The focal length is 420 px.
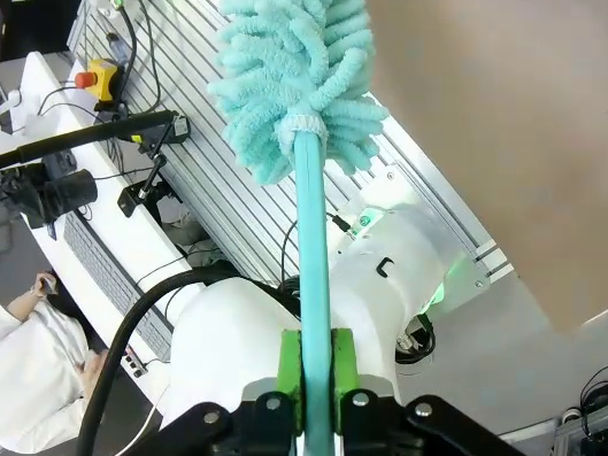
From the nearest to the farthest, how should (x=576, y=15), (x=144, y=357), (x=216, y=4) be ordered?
1. (x=576, y=15)
2. (x=216, y=4)
3. (x=144, y=357)

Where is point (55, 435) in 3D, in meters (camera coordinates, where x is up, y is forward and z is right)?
(-0.758, 1.183, -0.900)

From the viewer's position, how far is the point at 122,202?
80.5cm

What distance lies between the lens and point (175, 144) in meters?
0.82

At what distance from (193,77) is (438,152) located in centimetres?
51.2

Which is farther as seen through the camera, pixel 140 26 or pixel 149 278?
pixel 149 278

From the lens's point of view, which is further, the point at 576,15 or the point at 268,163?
the point at 576,15

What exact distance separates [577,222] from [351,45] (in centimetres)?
35.8

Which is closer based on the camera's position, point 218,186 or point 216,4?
point 216,4

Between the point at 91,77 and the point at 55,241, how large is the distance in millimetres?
546

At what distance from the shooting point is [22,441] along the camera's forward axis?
1.10m

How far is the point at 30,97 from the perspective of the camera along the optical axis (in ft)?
2.87

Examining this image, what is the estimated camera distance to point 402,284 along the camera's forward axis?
0.48 m

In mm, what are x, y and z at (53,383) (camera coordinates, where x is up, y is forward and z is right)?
(-540, 1189, -870)

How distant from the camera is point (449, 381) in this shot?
1.55m

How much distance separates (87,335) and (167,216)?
0.71 meters

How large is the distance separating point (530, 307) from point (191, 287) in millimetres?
1132

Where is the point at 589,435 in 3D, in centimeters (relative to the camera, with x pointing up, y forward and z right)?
(-75.5, 112.2, 105.0)

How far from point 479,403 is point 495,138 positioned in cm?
149.0

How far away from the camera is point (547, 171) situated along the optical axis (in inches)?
14.63

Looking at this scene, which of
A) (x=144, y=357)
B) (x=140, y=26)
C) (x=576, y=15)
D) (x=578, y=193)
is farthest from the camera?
(x=144, y=357)

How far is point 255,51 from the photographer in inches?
5.50

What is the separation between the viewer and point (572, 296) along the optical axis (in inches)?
15.71
